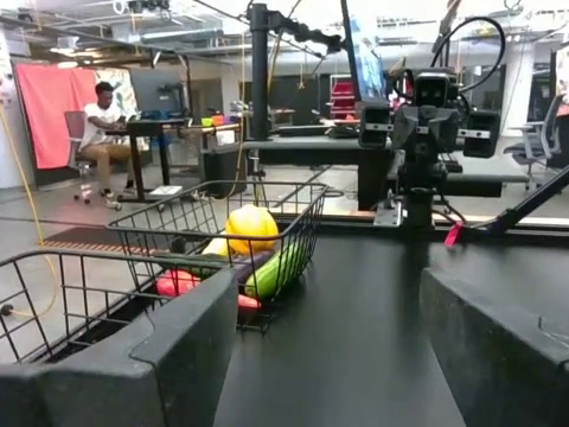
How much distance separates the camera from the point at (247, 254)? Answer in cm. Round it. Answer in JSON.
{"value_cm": 57}
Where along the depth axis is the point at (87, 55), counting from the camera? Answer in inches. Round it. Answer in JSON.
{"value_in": 226}
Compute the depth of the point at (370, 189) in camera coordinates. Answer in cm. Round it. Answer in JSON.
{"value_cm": 111}
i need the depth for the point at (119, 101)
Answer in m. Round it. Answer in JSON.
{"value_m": 4.30}
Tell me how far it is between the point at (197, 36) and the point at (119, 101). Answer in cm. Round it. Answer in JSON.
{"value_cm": 202}
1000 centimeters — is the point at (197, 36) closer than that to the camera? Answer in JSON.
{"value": true}
